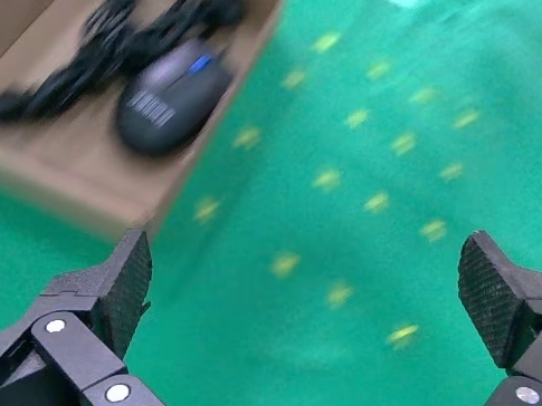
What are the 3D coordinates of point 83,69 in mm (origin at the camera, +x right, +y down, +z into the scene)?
(-132, -94, 346)

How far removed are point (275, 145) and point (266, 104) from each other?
4.1 centimetres

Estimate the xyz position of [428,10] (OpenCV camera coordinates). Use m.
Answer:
(0.159, -0.194, 0.493)

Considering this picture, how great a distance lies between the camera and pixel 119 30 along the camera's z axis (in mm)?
365

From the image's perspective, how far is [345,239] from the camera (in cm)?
36.8

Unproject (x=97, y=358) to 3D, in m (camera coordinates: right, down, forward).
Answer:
(-0.033, 0.030, 0.093)

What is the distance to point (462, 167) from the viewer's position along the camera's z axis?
1.357 ft

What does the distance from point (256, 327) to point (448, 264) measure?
15.7 cm

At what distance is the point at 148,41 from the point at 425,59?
0.26 metres

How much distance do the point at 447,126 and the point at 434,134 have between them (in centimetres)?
1.7

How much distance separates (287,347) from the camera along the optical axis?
0.33 meters

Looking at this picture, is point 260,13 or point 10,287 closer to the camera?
point 10,287

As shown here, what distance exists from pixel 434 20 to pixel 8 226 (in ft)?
1.39

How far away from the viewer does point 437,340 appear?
34.3 cm

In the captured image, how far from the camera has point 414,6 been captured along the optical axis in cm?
49.2

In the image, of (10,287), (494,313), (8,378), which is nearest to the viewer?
(8,378)

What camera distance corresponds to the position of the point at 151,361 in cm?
31.1

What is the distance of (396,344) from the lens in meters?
0.34

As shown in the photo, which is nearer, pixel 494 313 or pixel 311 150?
pixel 494 313

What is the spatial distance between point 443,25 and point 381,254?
263 millimetres

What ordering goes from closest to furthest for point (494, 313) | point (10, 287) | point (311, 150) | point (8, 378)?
1. point (8, 378)
2. point (494, 313)
3. point (10, 287)
4. point (311, 150)

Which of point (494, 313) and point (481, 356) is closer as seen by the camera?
point (494, 313)

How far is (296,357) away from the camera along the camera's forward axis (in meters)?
0.33
